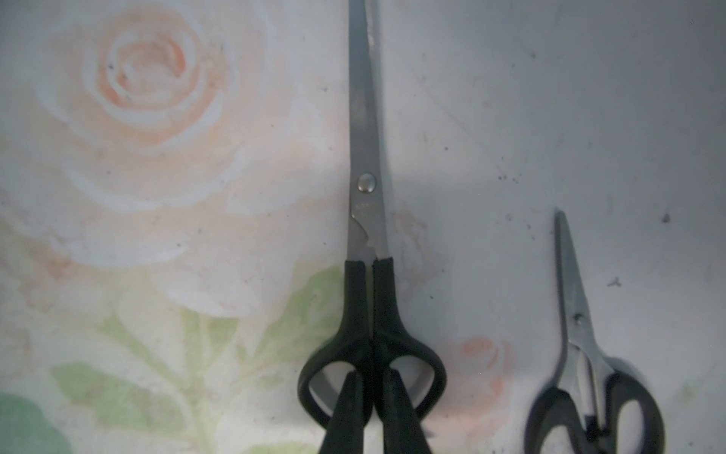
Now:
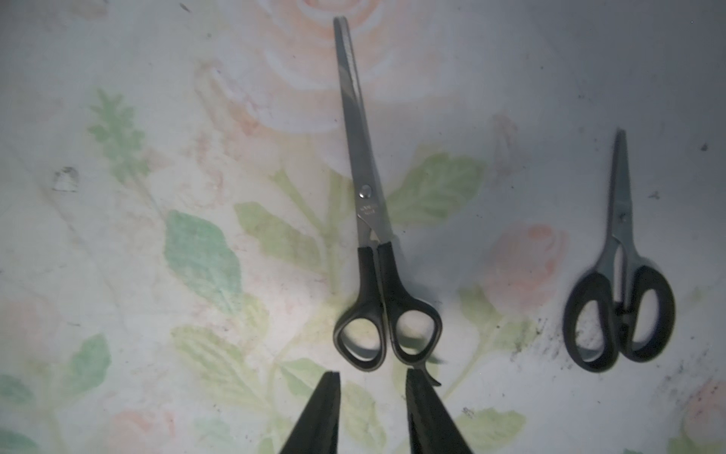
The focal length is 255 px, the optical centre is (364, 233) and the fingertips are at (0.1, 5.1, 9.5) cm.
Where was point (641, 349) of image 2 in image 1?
out of view
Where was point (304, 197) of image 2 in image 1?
[150, 346]
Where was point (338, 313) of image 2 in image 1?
out of view
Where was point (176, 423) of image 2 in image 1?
out of view
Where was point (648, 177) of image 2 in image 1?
[601, 262]
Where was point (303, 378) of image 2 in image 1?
out of view
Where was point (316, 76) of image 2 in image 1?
[143, 194]
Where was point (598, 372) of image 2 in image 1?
out of view
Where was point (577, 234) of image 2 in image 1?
[524, 341]
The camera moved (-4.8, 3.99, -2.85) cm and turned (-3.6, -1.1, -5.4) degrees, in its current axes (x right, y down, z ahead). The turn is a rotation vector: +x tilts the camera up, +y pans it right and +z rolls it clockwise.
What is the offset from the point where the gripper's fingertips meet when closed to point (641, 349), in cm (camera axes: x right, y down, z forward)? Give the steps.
In image 1: out of view, so can't triangulate
Estimated depth ≈ 14.6 cm
Right of the camera ≈ 15.9 cm
Down from the camera ≈ 6.2 cm
Offset = (right, down, depth) − fingertips = (15.9, 6.2, 14.6) − (0.1, 5.1, 9.5) = (15.8, 1.1, 5.1) cm
Would the fingertips close on that exact spot? no
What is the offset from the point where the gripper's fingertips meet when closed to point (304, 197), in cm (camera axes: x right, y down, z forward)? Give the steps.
In image 1: (150, 346)
Lens distortion: small
Corrected for the turn = (150, 346) rotated by (3.6, 1.1, 5.4) degrees = (154, 306)
Disparity in x = 154 − 304 = -150 px
Pixels from centre = 154 − 364 = -210 px
Depth = (focal length × move right − pixels from centre × move ahead) ÷ disparity = (255 × (-4.8) − (-210) × (-2.85)) ÷ (-150) = (-1224 − 598.5) ÷ (-150) = -1822.5 ÷ (-150) = 12.2 cm
Right of the camera = (x − centre x) × depth ÷ focal length = (304 − 364) × 12.2 ÷ 255 = -2.9 cm
Down from the camera = (y − centre y) × depth ÷ focal length = (197 − 233) × 12.2 ÷ 255 = -1.7 cm
Offset = (right, down, depth) − fingertips = (-2.9, -1.7, 12.2) − (0.1, 5.1, 9.5) = (-3.0, -6.8, 2.7) cm
Would the fingertips close on that exact spot? no
